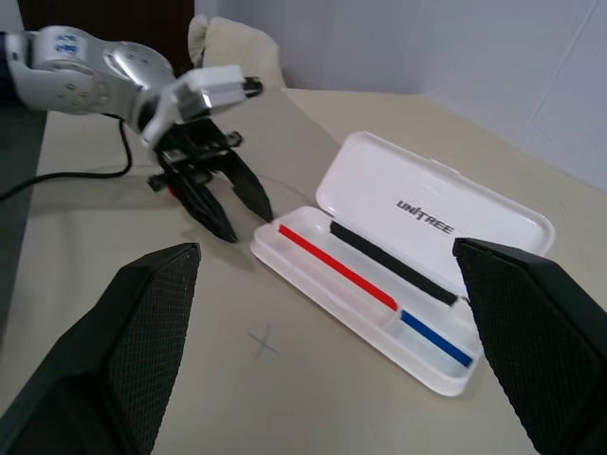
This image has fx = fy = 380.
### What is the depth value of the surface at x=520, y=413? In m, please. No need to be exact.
0.07m.

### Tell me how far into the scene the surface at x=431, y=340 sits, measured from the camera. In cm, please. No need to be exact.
27cm.

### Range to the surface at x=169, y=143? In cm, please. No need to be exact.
29cm.

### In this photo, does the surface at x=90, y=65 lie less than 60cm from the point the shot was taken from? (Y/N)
Y.

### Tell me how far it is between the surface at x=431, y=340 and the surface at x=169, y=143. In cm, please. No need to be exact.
25cm.

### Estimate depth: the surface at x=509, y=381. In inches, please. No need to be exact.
3in.

